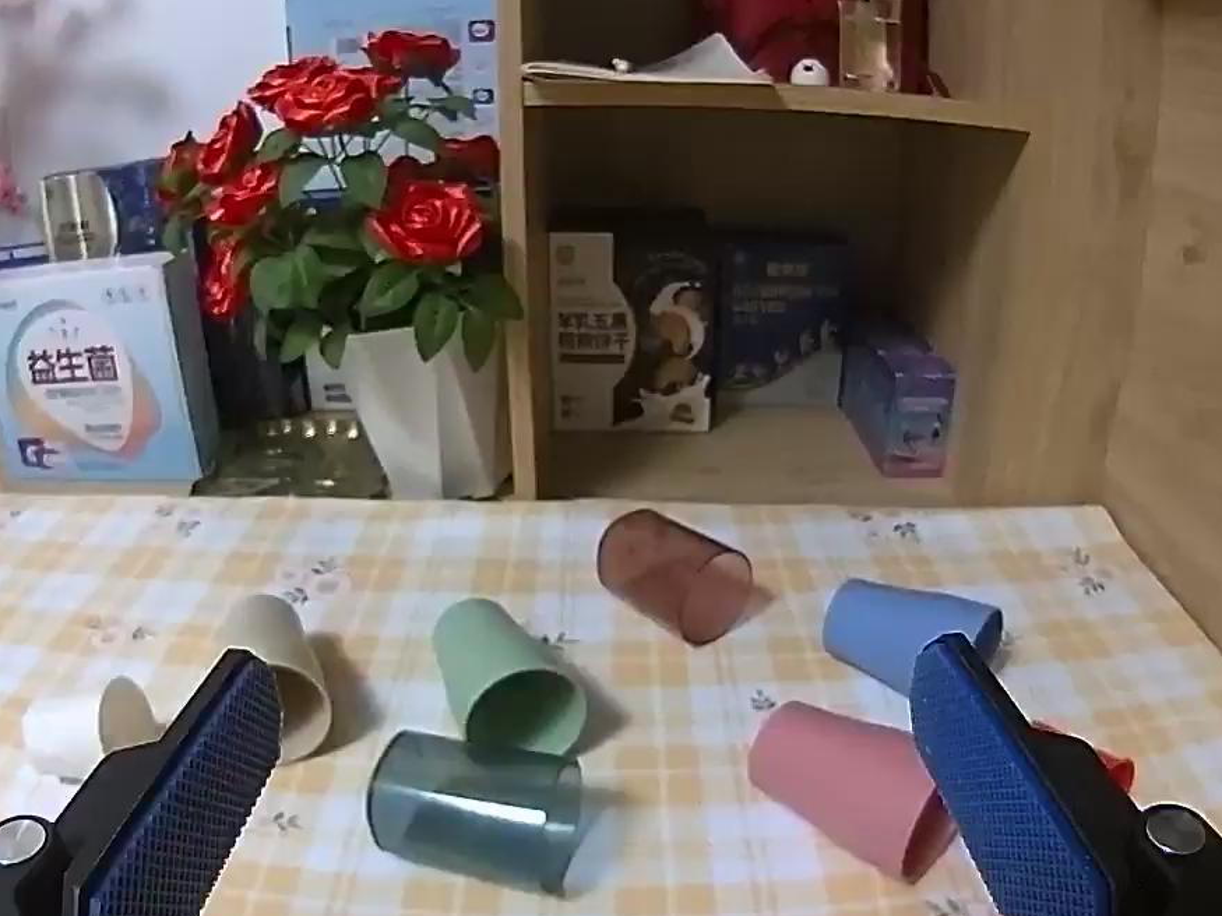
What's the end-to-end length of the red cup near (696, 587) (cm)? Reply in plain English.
11.2cm.

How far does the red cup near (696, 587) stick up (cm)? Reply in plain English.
Its top is 6.5cm up.

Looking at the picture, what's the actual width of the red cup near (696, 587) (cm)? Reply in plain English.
Something like 6.6cm.

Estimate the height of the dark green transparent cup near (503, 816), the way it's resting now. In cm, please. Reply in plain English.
It stands 6.5cm high.

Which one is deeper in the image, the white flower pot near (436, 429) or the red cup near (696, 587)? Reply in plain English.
The more distant is the white flower pot.

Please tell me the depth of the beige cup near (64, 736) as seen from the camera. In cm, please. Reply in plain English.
I'd say 40.2cm.

